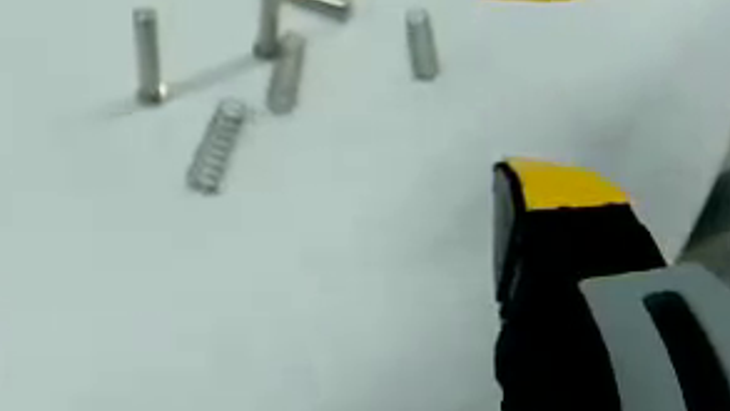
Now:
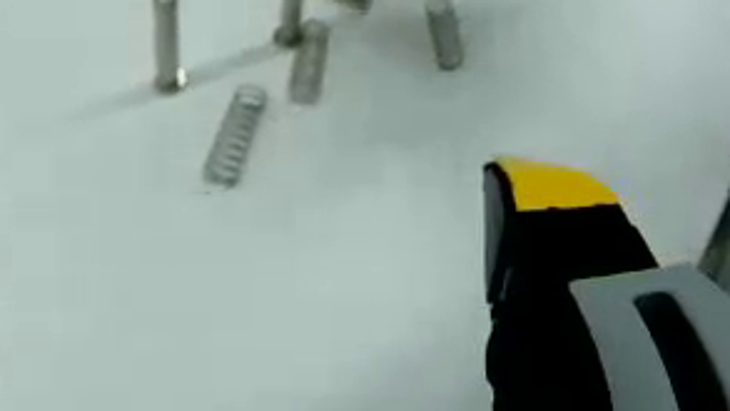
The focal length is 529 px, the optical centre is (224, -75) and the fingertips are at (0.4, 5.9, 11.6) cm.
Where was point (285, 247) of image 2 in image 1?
[264, 250]
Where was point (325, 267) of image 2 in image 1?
[303, 269]
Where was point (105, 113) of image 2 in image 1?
[94, 123]
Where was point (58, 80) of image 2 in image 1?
[49, 93]
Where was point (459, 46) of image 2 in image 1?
[435, 56]
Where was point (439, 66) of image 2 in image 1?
[416, 76]
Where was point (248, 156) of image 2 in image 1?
[228, 165]
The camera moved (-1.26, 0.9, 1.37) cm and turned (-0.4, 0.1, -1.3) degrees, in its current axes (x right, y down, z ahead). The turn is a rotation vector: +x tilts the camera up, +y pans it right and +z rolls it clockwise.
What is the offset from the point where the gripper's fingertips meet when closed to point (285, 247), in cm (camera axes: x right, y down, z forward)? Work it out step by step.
In image 1: (264, 250)
Lens distortion: too large to triangulate
Depth by eye ≈ 18.7 cm
Right of the camera ≈ 2.5 cm
Down from the camera ≈ 13.2 cm
From the fingertips = (right, down, depth) − fingertips = (2.5, 13.2, 18.7) − (0.4, 5.9, 11.6) = (2.1, 7.3, 7.1) cm
Between the fingers? no
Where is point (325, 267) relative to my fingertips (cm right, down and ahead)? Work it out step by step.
In image 1: (303, 269)
Lens distortion: too large to triangulate
Depth by eye ≈ 17.8 cm
Right of the camera ≈ 4.1 cm
Down from the camera ≈ 13.8 cm
From the fingertips = (right, down, depth) − fingertips = (4.1, 13.8, 17.8) − (0.4, 5.9, 11.6) = (3.7, 7.9, 6.2) cm
Between the fingers? no
